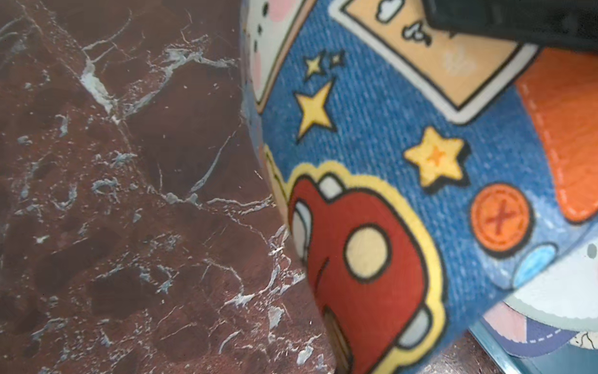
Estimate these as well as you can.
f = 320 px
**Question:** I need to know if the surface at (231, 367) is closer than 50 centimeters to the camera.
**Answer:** yep

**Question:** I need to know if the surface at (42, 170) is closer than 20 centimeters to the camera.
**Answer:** nope

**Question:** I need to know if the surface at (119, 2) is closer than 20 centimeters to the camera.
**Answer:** nope

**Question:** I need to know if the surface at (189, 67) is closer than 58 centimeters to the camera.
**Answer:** yep

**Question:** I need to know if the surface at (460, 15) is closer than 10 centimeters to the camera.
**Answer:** yep

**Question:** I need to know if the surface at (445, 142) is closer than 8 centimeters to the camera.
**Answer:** yep

